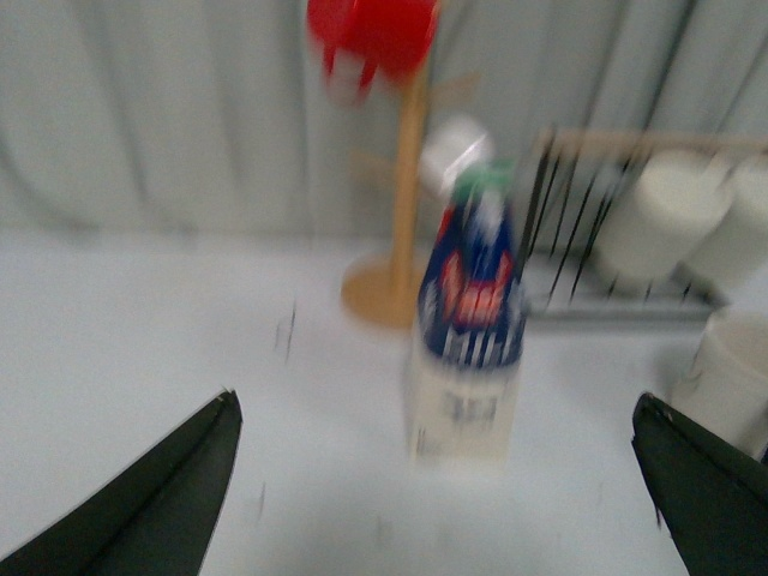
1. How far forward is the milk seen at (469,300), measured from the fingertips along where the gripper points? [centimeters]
14
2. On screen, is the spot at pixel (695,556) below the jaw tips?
yes
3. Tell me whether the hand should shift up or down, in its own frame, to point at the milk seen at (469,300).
down
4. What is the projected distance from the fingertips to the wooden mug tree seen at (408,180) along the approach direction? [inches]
14
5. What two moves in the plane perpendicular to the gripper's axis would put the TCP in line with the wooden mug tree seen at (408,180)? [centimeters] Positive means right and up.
[1, -6]
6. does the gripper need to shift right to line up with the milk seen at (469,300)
yes
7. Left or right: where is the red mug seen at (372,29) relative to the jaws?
left
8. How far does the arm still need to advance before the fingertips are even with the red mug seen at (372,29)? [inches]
11
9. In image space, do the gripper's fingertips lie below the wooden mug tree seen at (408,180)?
yes
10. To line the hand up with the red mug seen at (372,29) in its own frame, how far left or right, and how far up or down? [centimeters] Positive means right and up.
[-2, 6]
